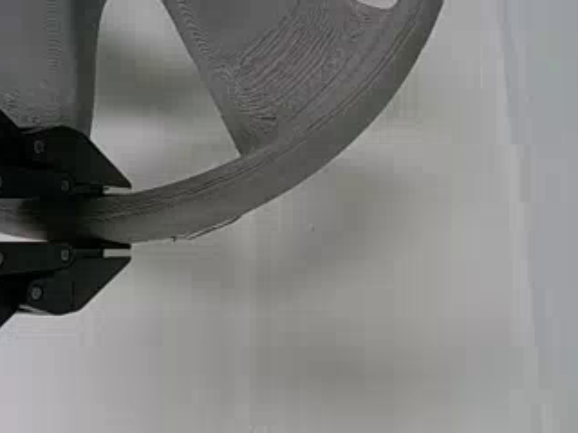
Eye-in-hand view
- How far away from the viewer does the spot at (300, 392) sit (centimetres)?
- Looks like 31.6 centimetres.
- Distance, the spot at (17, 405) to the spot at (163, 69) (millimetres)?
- Somewhere around 276 millimetres.
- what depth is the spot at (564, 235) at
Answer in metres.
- 0.418 metres from the camera.
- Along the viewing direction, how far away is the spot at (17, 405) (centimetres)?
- Around 26.3 centimetres.
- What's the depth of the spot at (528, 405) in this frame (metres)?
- The spot at (528, 405) sits about 0.372 metres away.
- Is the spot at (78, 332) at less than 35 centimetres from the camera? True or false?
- True.
